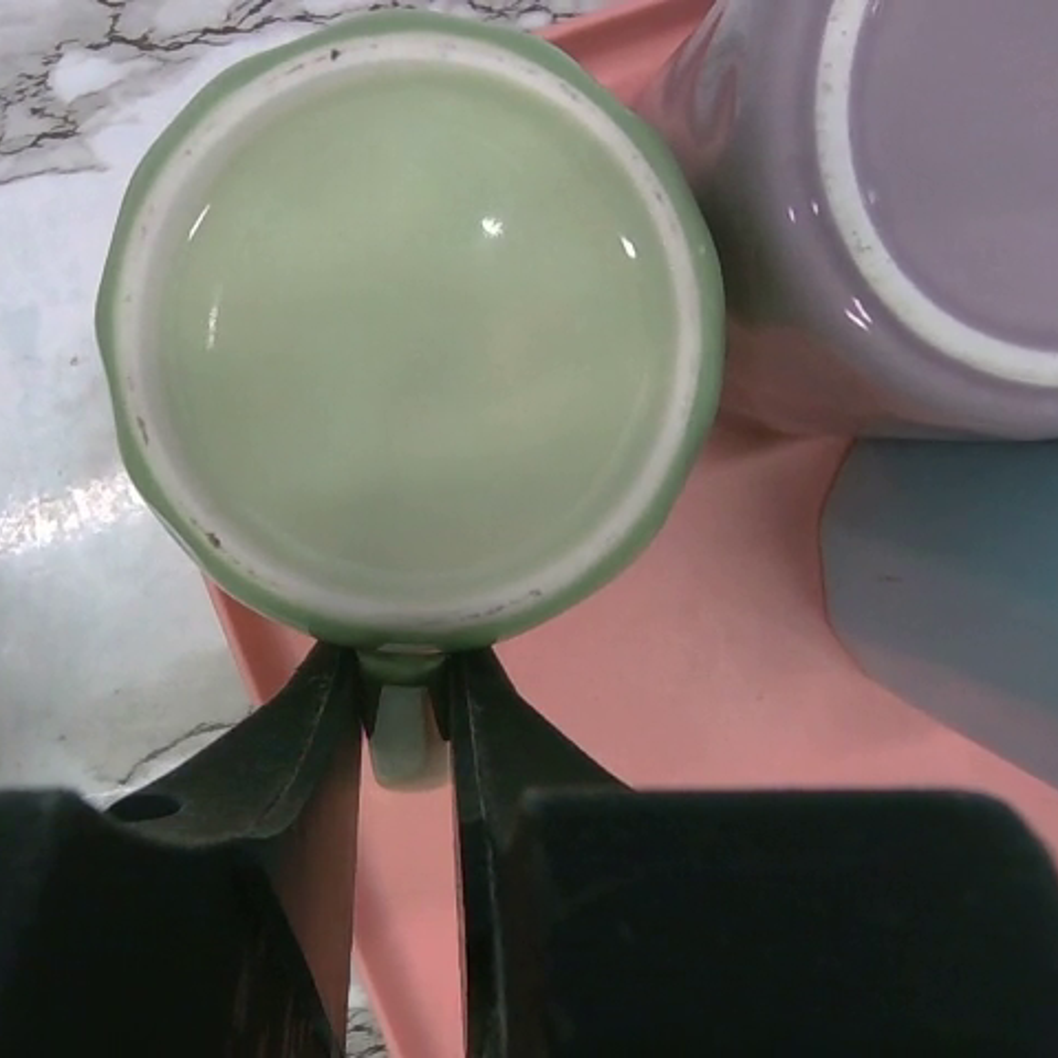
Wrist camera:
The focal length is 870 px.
direction to move the pale green mug at x=408, y=322 to reach the lavender mug at x=968, y=197, left or right: right
With the pink tray at x=726, y=750 as reference, camera depth of the lavender mug at x=968, y=197: closer.
Carrying the pale green mug at x=408, y=322 to the pink tray at x=726, y=750 means a horizontal move to the right in the frame.
